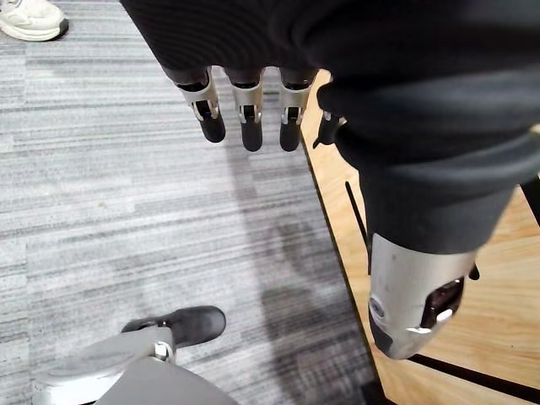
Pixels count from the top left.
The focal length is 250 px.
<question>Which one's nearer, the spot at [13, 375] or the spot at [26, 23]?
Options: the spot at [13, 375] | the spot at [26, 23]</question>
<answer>the spot at [13, 375]</answer>
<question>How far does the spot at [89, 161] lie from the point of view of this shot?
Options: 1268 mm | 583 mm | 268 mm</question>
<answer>583 mm</answer>
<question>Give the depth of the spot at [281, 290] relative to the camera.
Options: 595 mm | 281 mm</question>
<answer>595 mm</answer>
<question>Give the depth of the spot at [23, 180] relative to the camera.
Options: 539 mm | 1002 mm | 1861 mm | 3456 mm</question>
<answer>539 mm</answer>
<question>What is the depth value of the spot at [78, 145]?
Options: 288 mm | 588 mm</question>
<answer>588 mm</answer>
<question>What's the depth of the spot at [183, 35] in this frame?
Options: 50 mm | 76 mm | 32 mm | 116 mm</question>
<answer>76 mm</answer>
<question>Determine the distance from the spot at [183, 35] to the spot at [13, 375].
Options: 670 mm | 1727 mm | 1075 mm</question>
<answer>670 mm</answer>
